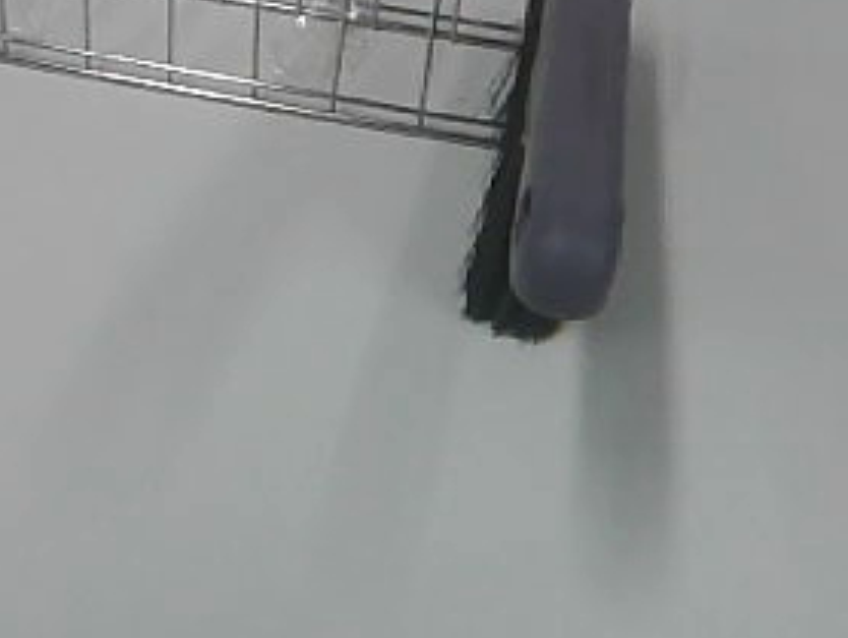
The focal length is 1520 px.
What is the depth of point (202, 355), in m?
0.538
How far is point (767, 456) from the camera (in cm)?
52.8
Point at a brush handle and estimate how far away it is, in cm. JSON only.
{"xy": [565, 233], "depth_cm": 37.7}
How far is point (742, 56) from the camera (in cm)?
71.6
